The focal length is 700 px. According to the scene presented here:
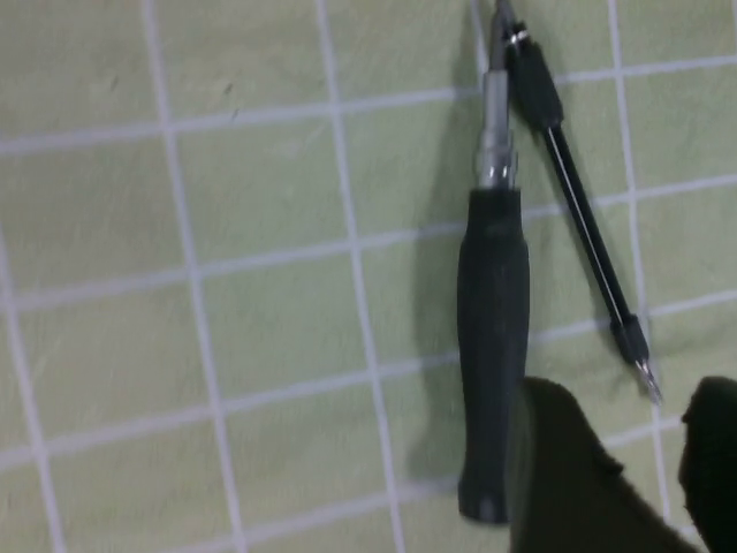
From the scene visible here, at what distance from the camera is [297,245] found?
0.212 metres

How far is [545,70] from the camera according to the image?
0.222 m

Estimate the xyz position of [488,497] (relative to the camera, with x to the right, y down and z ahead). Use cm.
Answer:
(3.8, 6.2, 21.3)

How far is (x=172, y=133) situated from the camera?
202mm

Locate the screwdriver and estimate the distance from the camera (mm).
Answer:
(494,347), 213 mm

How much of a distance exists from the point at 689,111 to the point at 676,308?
0.068 metres

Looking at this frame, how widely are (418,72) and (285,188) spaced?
0.056 metres

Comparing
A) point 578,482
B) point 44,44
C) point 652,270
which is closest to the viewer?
point 578,482

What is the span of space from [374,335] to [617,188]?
0.321ft

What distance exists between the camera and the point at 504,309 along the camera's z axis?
0.212 metres

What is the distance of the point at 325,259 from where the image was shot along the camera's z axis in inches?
8.43

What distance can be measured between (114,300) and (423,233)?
0.311 ft

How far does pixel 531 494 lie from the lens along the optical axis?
7.5 cm

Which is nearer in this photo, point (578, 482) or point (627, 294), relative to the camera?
point (578, 482)

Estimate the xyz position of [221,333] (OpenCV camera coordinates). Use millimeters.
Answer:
(-42, 12, 208)

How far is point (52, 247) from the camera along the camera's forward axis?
0.641ft

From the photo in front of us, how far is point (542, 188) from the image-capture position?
9.13 inches
